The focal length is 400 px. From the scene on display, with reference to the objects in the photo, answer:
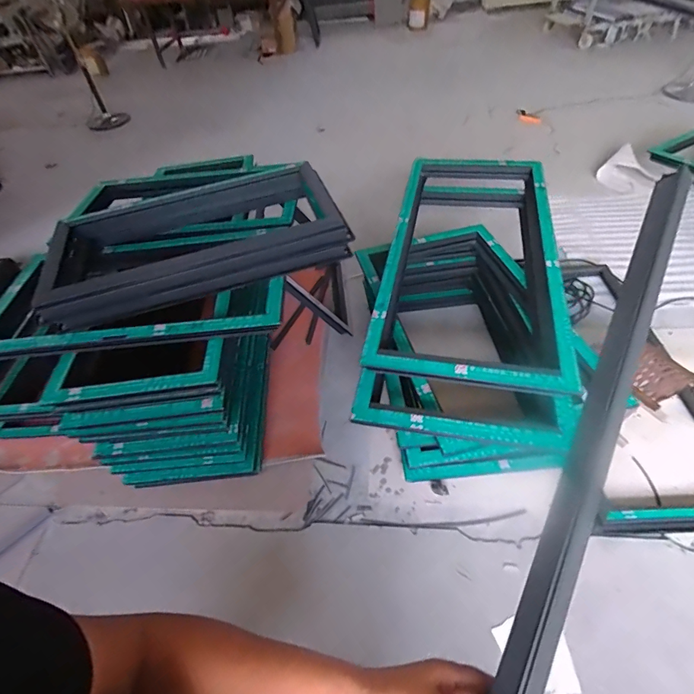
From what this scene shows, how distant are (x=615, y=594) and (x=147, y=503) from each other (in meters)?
1.595

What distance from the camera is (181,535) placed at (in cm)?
146.5

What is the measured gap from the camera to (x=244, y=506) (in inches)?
58.23

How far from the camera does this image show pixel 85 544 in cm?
150.2

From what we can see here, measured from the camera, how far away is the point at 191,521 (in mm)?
1480

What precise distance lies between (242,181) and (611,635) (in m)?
1.822

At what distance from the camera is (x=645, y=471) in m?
1.471

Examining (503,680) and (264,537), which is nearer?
(503,680)

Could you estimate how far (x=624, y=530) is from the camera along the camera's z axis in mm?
1313

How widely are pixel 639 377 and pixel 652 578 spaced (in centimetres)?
63.5

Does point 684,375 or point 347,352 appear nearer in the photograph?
point 684,375

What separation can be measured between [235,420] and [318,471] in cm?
39.3

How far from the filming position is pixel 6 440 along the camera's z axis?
5.770 feet

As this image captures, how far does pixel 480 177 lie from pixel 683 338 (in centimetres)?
120.5

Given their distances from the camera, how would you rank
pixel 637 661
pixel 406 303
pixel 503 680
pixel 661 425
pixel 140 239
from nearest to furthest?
pixel 503 680
pixel 637 661
pixel 140 239
pixel 661 425
pixel 406 303

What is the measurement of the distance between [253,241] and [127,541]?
120.2 centimetres

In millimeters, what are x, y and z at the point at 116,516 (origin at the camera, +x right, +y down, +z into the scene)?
(-868, 638, 1525)

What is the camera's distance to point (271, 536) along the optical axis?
1439 mm

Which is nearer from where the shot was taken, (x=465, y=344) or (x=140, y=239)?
(x=140, y=239)

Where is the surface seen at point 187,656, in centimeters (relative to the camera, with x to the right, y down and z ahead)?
(-13.4, 26.0, 34.0)

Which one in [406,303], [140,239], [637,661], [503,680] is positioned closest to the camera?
[503,680]

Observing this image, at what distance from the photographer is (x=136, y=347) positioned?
113.8 cm

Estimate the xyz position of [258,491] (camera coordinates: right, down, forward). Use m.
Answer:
(-0.329, 0.536, 1.501)
